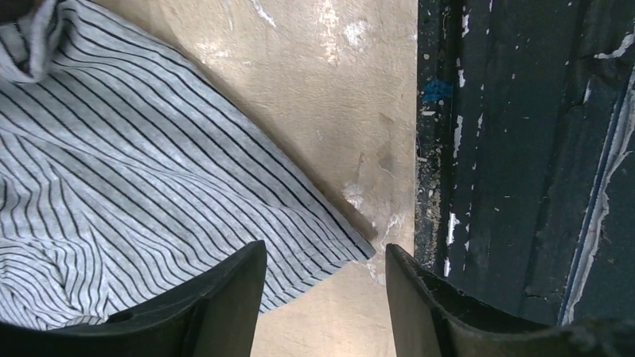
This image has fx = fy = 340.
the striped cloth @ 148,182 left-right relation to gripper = left
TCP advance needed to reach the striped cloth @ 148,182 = 3.7 cm
